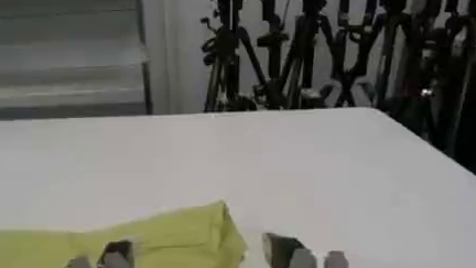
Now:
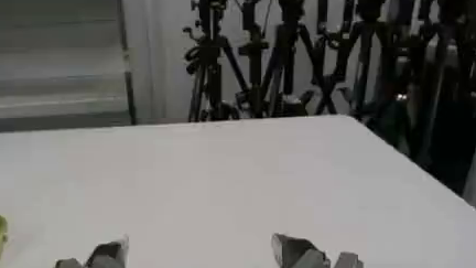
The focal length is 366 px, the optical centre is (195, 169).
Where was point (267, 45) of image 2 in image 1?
[286, 37]
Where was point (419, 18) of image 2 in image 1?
[446, 10]
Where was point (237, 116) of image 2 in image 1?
[254, 108]
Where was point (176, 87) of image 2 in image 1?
[193, 78]
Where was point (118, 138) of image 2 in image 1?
[133, 127]
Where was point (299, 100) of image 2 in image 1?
[318, 94]
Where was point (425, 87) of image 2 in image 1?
[450, 84]
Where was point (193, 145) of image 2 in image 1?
[209, 135]
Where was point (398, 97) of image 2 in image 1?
[422, 92]
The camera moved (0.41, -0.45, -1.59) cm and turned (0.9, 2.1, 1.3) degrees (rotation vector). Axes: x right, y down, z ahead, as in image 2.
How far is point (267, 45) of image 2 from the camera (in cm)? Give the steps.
Same point in image 1: (286, 37)
Lens distortion: small
Corrected for the turn = (286, 37) rotated by (-0.9, -2.1, -1.3) degrees = (269, 43)
Disparity in x = 269 - 267 = 2 px, too small to triangulate
Estimated depth ≈ 115.1 cm
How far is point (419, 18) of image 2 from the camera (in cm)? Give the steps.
Same point in image 1: (446, 10)
Lens distortion: small
Corrected for the turn = (446, 10) rotated by (-0.9, -2.1, -1.3) degrees = (422, 15)
Disparity in x = 422 - 419 = 3 px, too small to triangulate
Estimated depth ≈ 135.6 cm
